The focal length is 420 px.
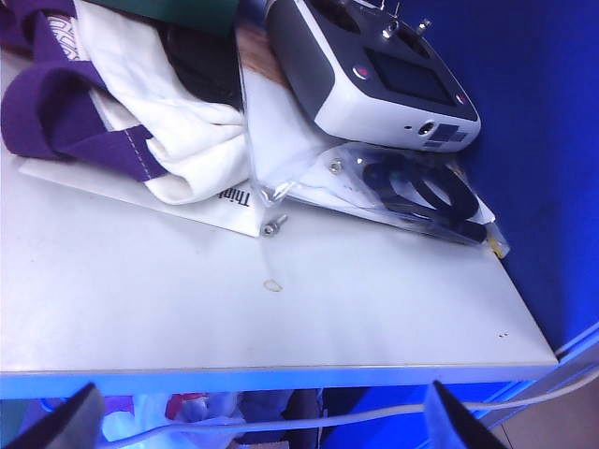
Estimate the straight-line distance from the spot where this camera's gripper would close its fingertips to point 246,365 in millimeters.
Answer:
125

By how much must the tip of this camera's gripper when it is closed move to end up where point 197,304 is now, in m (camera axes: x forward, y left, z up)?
(0.133, 0.049, -0.007)

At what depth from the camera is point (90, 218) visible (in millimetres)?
247

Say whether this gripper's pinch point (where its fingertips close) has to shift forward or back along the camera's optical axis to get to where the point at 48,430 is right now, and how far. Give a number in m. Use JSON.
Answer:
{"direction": "back", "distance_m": 0.019}

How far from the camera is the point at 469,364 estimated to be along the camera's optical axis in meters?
0.259

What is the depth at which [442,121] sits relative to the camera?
1.069ft

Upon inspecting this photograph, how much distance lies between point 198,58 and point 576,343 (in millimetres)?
324

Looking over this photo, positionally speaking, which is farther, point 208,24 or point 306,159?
point 208,24

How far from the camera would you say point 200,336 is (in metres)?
0.217

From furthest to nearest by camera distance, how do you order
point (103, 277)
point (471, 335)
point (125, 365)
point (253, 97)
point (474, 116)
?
1. point (474, 116)
2. point (253, 97)
3. point (471, 335)
4. point (103, 277)
5. point (125, 365)

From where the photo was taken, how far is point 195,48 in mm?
313

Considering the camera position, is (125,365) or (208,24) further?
(208,24)

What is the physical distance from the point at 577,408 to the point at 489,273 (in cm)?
115.2

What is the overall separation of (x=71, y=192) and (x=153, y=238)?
0.189ft

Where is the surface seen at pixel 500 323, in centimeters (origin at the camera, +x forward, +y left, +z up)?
(29.2, -13.4, -6.8)

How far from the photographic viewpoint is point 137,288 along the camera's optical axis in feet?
0.738

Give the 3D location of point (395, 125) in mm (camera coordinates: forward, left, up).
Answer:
(306, -65, 70)

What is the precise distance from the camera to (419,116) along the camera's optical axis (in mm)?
309

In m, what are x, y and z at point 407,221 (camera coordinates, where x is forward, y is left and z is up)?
(0.310, -0.075, 0.001)

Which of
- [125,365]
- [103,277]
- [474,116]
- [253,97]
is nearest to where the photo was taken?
[125,365]

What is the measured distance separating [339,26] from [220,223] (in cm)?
18.0

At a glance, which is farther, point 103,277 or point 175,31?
point 175,31

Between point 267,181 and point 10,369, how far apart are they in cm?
15.6

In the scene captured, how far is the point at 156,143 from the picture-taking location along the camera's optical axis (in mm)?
243

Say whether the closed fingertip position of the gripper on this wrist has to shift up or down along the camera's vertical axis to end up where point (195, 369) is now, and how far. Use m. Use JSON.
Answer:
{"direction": "down", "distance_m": 0.033}

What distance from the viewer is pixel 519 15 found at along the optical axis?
0.346 meters

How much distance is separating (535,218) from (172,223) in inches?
10.15
